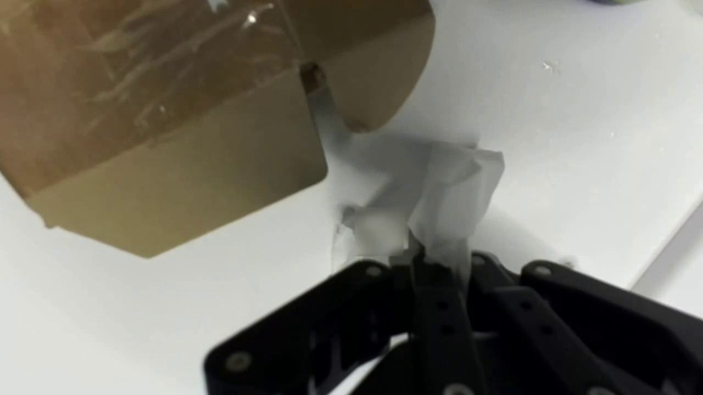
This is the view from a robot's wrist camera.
the towel located at (459, 190) camera distance:
5.3 inches
sensor-to-spot at pixel (268, 194) distance:
5.7 inches
3D distance between the towel located at (459, 190) and the spot at pixel (205, 132):
3.4 inches
